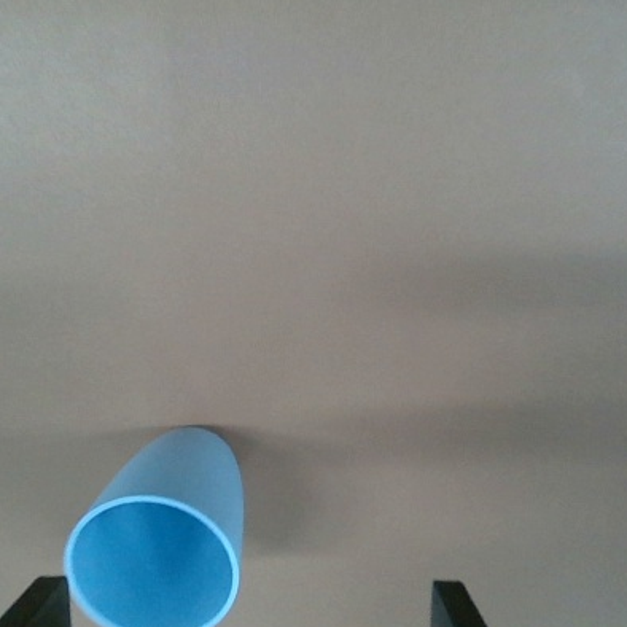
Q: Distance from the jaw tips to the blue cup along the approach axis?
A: 16.5 centimetres.
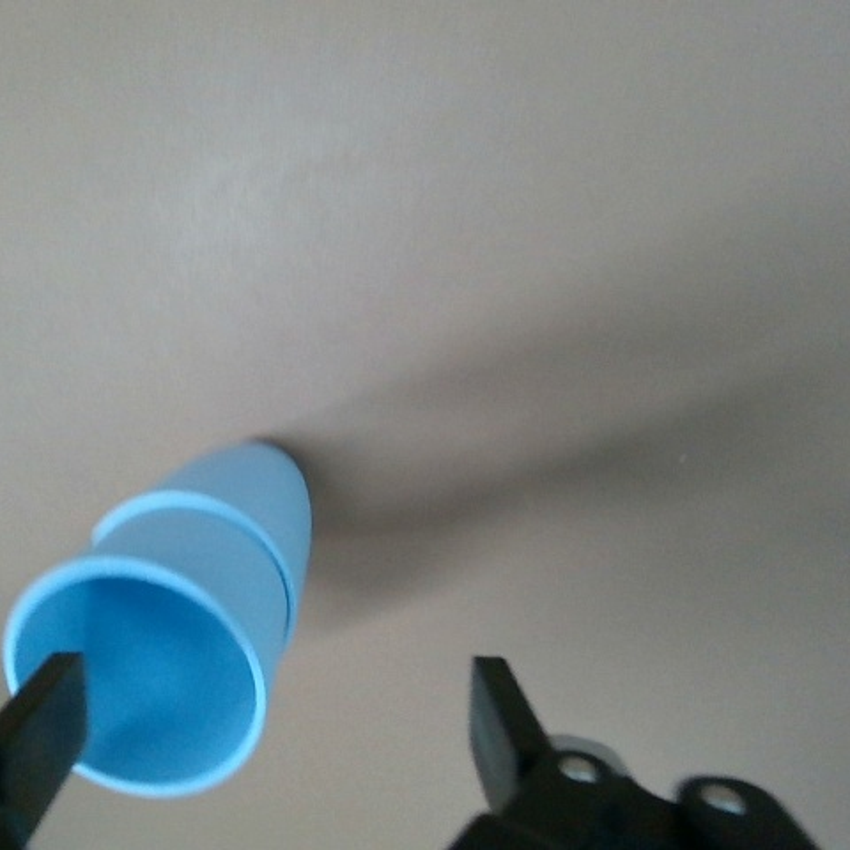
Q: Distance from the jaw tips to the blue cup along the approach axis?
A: 5.2 centimetres.
